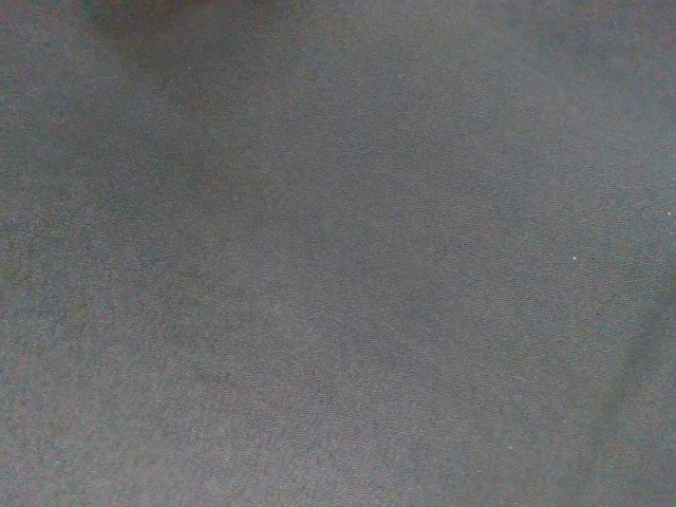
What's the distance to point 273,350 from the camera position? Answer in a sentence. The depth is 248 mm.
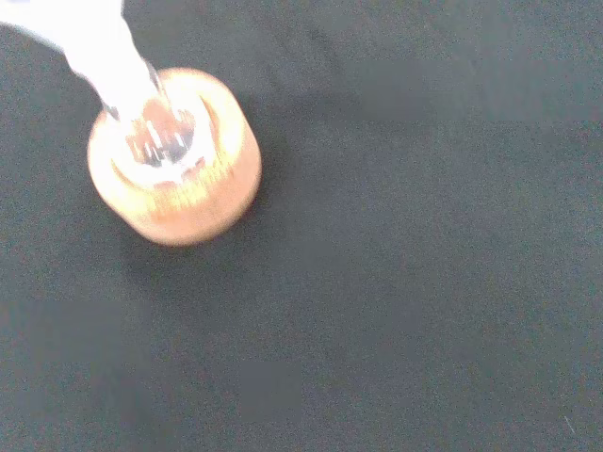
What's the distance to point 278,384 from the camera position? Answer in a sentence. The depth is 252 mm.
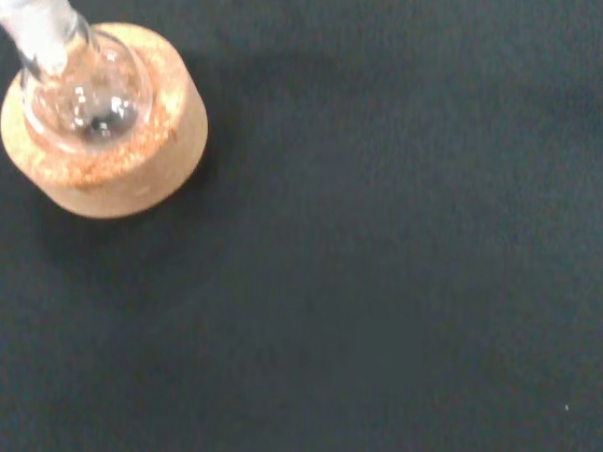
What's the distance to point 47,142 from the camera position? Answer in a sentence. The depth is 249 mm.
